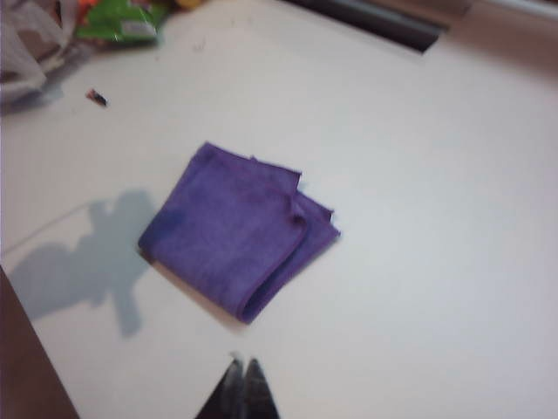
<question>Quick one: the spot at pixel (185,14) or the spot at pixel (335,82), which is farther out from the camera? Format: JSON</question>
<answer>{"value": "spot at pixel (185,14)"}</answer>
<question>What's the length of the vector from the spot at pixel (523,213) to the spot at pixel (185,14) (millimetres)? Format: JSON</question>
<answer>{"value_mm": 619}</answer>
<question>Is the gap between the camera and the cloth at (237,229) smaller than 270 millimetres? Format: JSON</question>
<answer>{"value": false}</answer>
